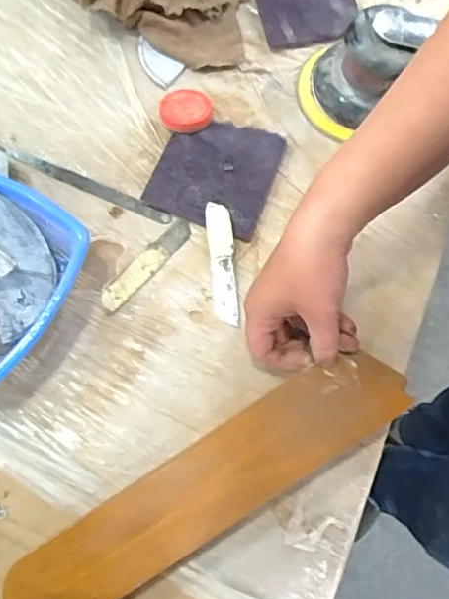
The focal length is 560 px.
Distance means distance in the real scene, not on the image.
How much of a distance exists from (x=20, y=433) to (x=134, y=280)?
0.144 meters

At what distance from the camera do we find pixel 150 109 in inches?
20.04

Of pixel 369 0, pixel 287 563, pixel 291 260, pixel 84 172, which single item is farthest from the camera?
pixel 369 0

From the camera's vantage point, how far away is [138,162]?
0.491 m

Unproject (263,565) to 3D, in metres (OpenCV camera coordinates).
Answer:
(0.027, 0.186, 0.404)

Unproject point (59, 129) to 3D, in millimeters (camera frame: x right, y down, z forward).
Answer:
(-150, -155, 499)

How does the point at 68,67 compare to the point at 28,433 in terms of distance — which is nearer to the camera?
the point at 28,433

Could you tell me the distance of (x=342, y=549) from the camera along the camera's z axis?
416 millimetres

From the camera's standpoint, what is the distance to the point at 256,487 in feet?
1.298

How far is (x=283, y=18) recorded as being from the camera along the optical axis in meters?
0.542

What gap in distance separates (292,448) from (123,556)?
0.440 ft

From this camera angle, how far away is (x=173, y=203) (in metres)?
0.476

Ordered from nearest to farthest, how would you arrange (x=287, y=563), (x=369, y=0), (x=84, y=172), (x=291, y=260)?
1. (x=291, y=260)
2. (x=287, y=563)
3. (x=84, y=172)
4. (x=369, y=0)

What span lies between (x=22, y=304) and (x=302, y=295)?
8.09 inches

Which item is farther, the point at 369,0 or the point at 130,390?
the point at 369,0

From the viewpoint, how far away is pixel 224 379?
43.8 centimetres

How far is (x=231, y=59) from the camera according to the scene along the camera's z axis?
20.57 inches

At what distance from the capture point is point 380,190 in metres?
0.343

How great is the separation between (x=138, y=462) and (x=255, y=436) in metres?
0.091

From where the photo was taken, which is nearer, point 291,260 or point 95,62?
point 291,260

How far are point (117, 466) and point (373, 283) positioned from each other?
0.823ft

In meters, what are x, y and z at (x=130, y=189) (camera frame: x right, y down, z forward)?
(-0.083, -0.097, 0.484)

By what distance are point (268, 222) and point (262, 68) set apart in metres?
0.161
